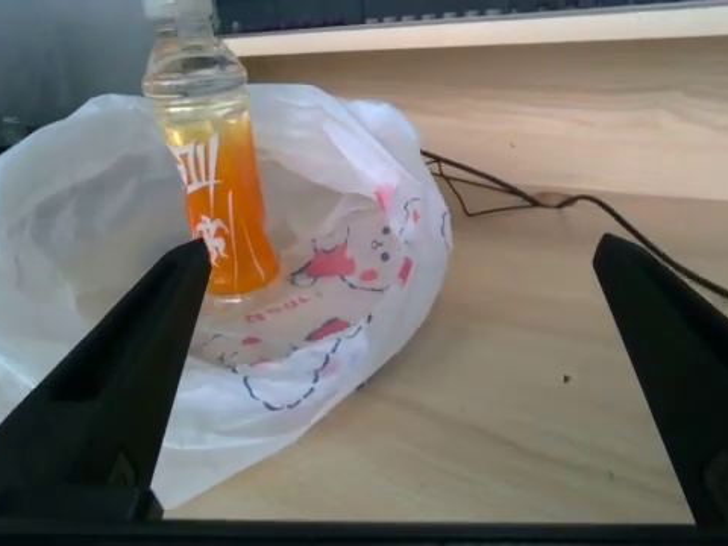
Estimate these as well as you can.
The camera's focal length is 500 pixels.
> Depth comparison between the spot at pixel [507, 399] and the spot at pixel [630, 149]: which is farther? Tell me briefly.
The spot at pixel [630, 149], it's more distant.
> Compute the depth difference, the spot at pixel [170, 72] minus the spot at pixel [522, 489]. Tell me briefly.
About 3.0 in further away.
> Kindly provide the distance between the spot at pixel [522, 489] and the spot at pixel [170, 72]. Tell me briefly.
12.2 in
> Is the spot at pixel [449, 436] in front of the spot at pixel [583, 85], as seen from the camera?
Yes.
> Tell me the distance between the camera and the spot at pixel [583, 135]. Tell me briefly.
About 20.3 in.
